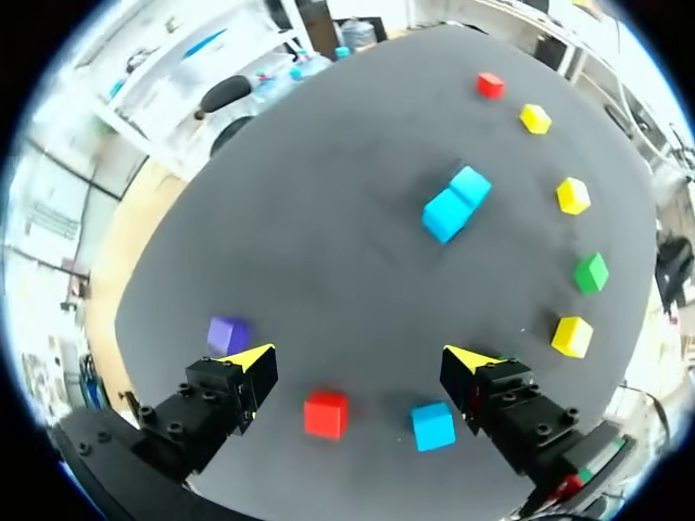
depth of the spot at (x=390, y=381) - 0.176 meters
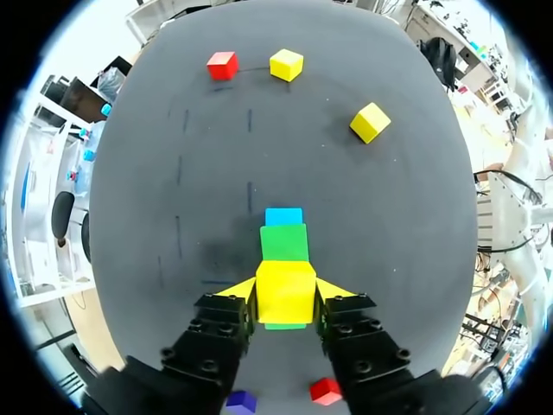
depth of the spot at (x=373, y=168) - 0.183 meters
